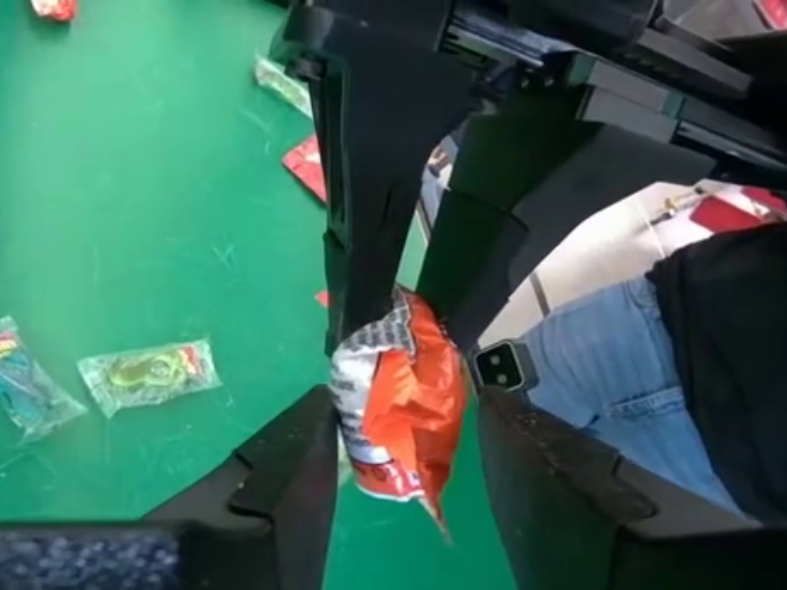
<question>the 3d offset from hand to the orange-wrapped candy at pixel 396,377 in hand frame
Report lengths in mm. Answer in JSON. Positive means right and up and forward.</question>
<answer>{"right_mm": -4, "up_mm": 15, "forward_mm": -17}</answer>
